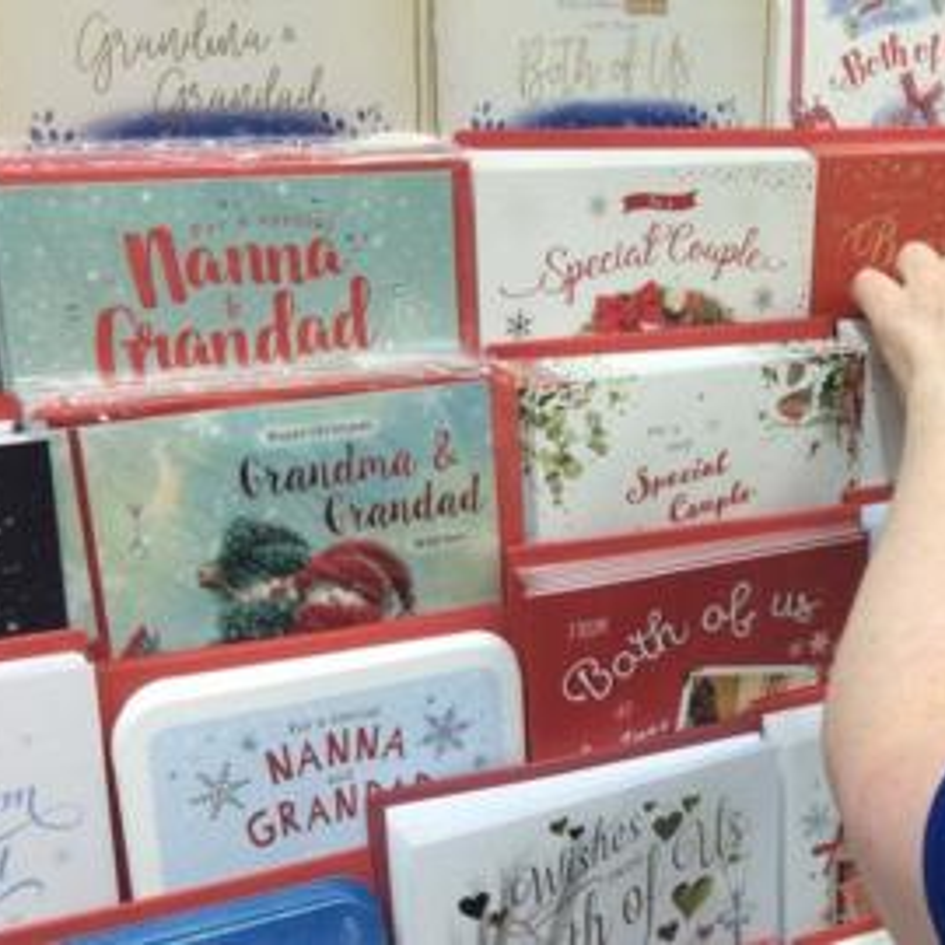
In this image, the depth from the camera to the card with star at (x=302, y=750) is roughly 77.2cm.
